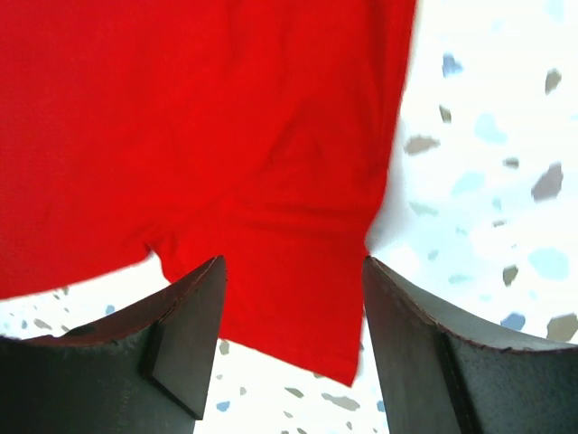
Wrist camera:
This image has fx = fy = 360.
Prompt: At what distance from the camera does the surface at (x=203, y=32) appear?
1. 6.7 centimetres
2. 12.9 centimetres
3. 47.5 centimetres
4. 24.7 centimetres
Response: 4. 24.7 centimetres

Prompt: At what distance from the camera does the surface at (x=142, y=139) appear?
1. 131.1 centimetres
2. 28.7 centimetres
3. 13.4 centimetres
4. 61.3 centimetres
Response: 2. 28.7 centimetres

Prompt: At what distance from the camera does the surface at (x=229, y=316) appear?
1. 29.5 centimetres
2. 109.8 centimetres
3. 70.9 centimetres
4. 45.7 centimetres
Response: 1. 29.5 centimetres

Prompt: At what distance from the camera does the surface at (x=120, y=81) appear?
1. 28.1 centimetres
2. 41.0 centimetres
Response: 1. 28.1 centimetres

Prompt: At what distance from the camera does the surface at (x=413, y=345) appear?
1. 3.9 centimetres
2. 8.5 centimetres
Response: 2. 8.5 centimetres

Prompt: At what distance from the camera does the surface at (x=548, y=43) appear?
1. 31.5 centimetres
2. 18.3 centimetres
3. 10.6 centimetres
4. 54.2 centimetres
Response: 2. 18.3 centimetres

